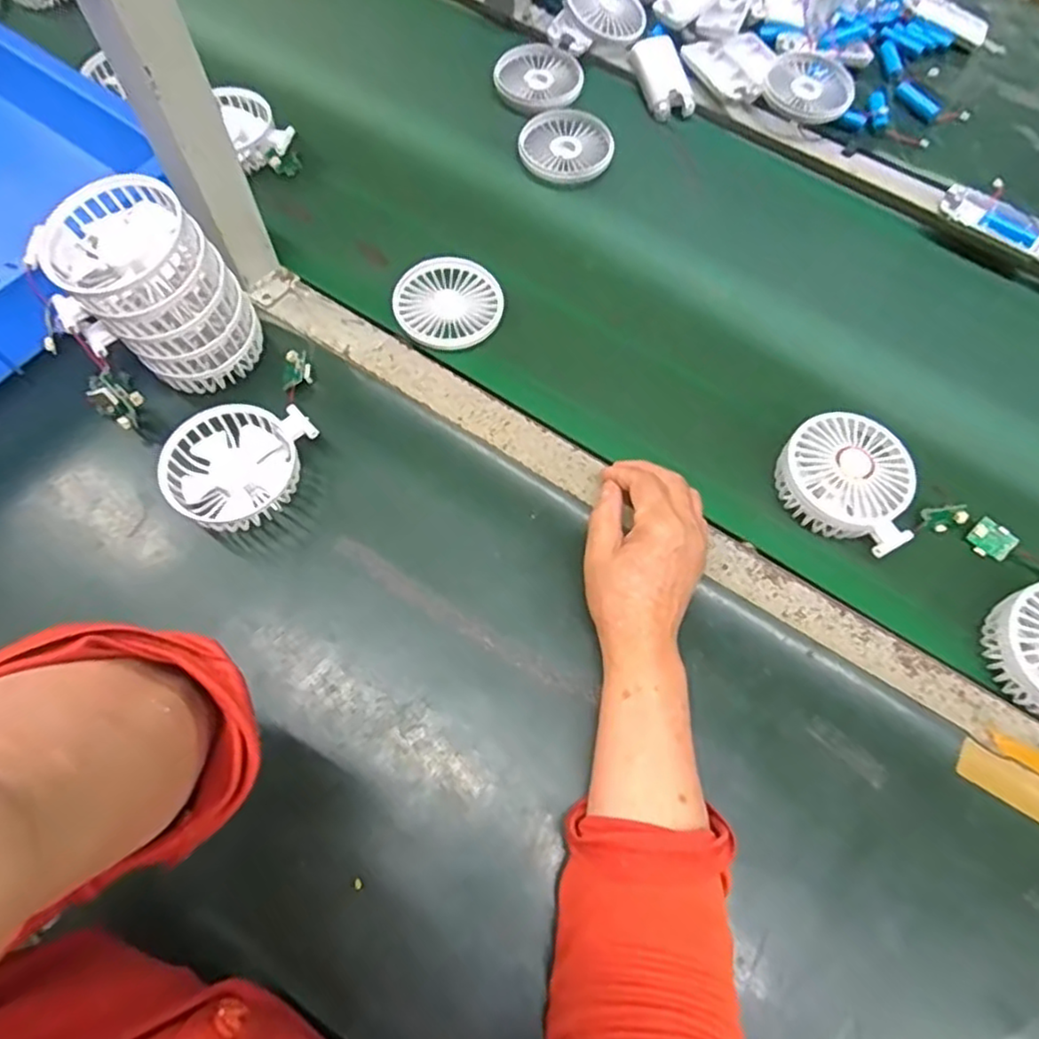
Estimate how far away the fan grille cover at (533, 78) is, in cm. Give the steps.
Opposite edges: (492, 78), (584, 78)
True size ≈ 9.3 cm
Size in the image = 584 − 492 = 92 px
Focal length ≈ 670 px
Depth = focal length × true size / size in the image = 670 × 9.3 / 92 = 67.7 cm
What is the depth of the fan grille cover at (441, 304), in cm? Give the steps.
Opposite edges: (391, 304), (504, 304)
True size ≈ 9.5 cm
Size in the image = 504 − 391 = 113 px
Depth = focal length × true size / size in the image = 670 × 9.5 / 113 = 56.3 cm
